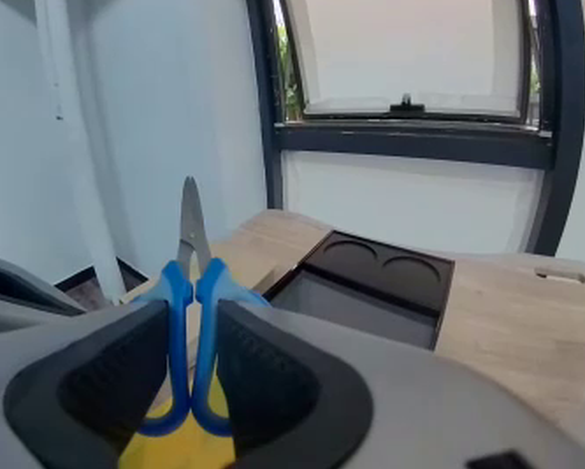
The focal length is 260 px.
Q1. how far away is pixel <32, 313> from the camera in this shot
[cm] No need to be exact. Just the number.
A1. 9

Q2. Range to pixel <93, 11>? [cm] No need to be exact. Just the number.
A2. 68

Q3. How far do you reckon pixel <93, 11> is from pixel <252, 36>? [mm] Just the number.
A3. 796

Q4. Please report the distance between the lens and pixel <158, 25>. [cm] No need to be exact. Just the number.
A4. 61

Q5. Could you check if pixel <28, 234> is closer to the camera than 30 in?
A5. Nope.

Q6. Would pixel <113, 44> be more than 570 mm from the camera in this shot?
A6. Yep.

